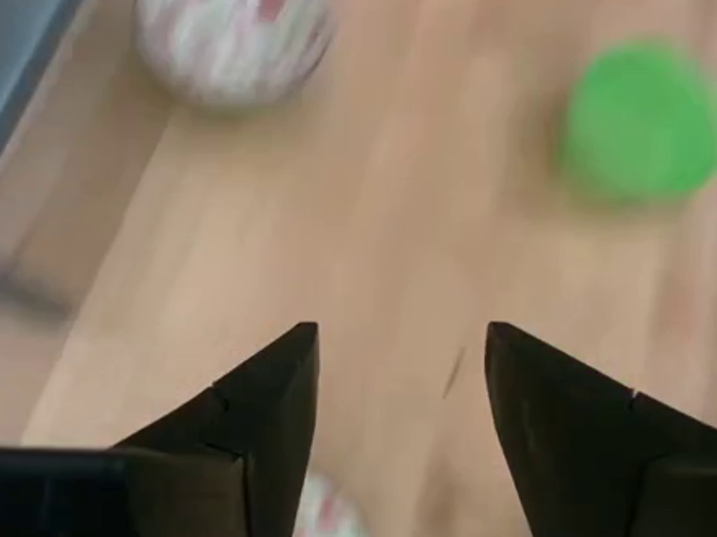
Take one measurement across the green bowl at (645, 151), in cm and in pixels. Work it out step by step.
True size ≈ 11.8 cm
Edges: (644, 43), (644, 198)
Size in the image = 198 - 43 = 155 px
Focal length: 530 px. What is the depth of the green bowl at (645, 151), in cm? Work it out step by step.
Depth = focal length · true size / size in the image = 530 · 11.8 / 155 = 40.3 cm
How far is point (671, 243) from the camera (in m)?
0.416
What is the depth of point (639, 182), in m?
0.419
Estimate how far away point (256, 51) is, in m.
0.384
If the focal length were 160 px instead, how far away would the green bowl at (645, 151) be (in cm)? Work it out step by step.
Depth = focal length · true size / size in the image = 160 · 11.8 / 155 = 12.2 cm
